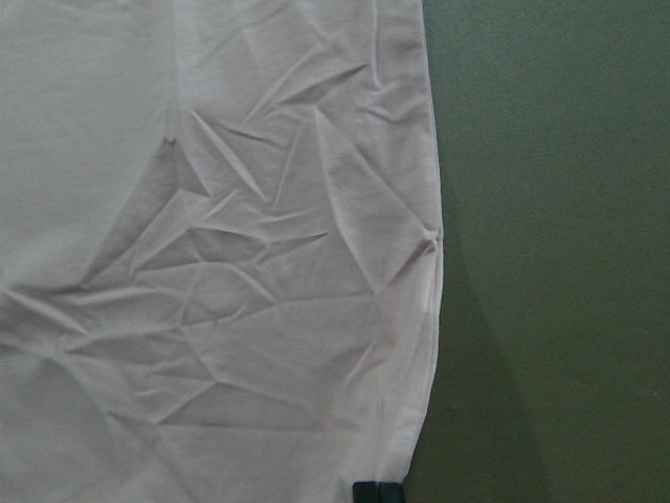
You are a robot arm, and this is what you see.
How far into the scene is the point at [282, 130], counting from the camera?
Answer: 21.2 cm
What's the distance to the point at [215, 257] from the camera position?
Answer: 21.0 cm
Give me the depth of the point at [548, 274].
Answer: 19.2 cm
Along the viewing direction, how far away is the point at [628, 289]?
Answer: 18.8 cm
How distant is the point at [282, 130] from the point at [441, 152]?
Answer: 6.9 cm
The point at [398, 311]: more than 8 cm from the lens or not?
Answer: Yes
